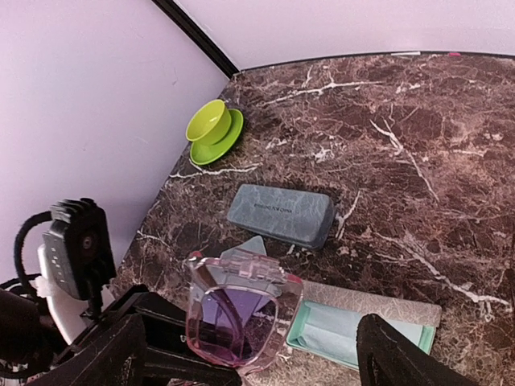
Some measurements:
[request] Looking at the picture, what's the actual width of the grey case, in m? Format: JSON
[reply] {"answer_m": 0.068}
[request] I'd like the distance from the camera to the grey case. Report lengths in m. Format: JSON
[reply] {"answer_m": 0.345}
